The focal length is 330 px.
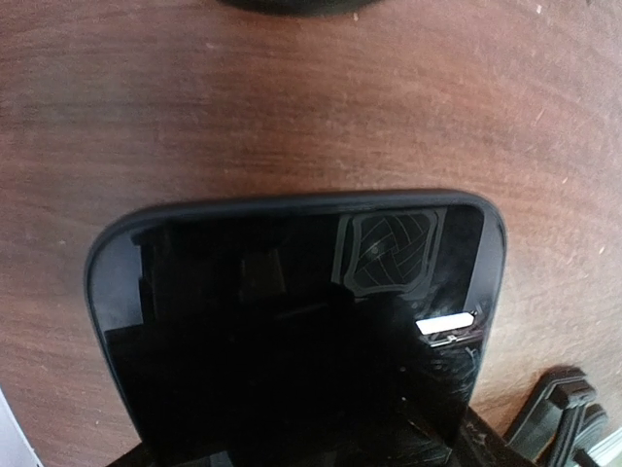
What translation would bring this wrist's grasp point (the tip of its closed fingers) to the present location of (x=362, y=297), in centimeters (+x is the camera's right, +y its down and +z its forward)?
(1.7, -3.1, 3.8)

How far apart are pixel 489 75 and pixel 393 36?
0.155 feet

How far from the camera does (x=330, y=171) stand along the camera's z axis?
0.381 feet

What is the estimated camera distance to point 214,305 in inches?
4.72

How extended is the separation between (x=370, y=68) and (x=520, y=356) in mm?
182

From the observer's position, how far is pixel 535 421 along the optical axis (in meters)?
0.187

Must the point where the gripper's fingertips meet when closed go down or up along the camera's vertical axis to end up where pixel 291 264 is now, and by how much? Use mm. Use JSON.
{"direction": "up", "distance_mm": 45}

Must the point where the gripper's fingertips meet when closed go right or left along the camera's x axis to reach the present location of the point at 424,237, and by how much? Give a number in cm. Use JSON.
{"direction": "right", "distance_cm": 4.2}

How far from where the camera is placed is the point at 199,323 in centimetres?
12.1

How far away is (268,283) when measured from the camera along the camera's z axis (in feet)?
0.401

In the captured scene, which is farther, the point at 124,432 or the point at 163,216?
the point at 124,432

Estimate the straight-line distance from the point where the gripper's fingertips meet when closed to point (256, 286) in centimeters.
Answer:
5.3

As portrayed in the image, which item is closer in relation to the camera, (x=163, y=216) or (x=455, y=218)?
(x=163, y=216)

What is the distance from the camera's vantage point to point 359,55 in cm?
10.5

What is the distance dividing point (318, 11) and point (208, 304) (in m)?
0.117

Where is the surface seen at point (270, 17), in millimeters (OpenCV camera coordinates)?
(-17, -79, 95)

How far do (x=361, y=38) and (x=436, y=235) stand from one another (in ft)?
0.275

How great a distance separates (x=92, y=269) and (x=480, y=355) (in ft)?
0.632

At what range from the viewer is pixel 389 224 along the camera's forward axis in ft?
0.410

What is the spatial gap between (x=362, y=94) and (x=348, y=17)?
0.100ft

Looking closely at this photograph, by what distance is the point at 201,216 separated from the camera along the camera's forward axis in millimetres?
111

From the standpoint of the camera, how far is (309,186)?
0.381 ft

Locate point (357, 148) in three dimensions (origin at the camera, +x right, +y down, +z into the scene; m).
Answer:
(0.014, -0.035, 0.115)

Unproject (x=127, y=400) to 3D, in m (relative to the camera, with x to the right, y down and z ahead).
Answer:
(-0.091, 0.074, 0.125)

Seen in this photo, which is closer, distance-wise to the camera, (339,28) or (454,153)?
(339,28)
